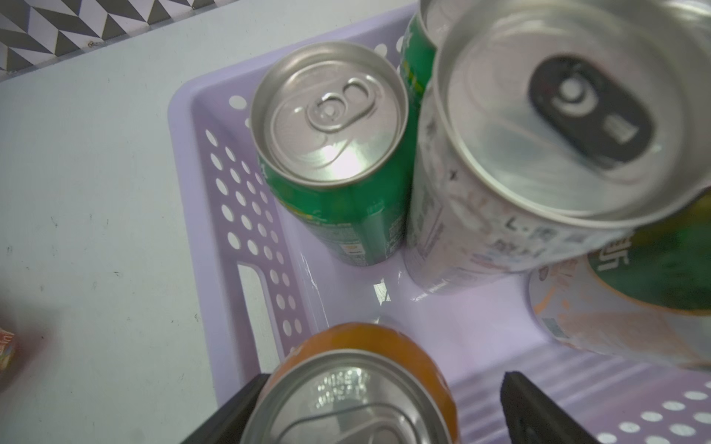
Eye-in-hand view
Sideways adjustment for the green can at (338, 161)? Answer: 13 millimeters left
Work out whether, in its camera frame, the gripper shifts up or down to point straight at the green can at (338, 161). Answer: up
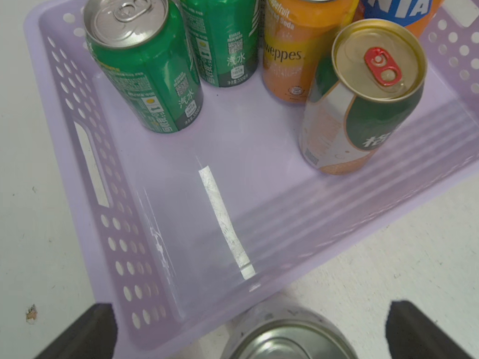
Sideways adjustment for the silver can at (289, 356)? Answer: 18 millimeters right
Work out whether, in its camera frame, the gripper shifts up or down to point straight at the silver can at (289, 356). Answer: down
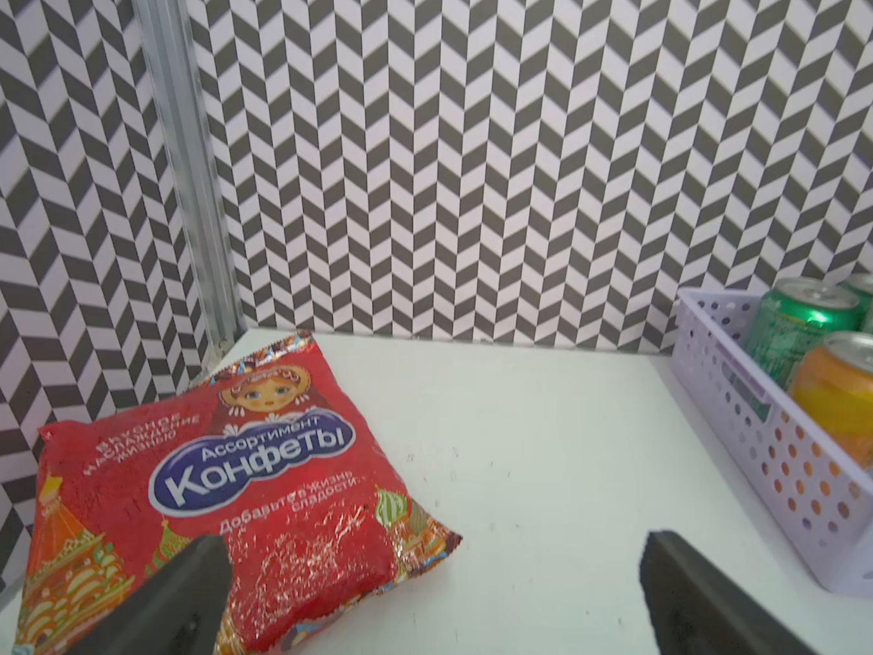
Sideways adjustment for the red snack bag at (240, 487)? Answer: 109 millimeters left
